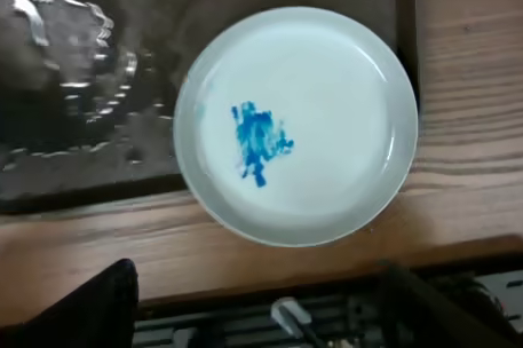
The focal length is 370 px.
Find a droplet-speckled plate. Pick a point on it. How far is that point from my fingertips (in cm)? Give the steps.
Where the fingertips would meet: pixel (256, 276), depth ≈ 9.5 cm
Droplet-speckled plate: pixel (298, 118), depth ≈ 30.5 cm
Forward = object depth - fingertip depth = 30.5 - 9.5 = 21.0 cm
Right of the fingertips ≈ 3.3 cm
Down from the fingertips ≈ -5.3 cm
Total distance = √(forward² + right² + down²) = √(21.0² + 3.3² + (-5.3)²) = 21.9 cm
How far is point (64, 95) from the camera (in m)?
0.302
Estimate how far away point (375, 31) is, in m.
0.288
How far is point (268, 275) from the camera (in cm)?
35.9
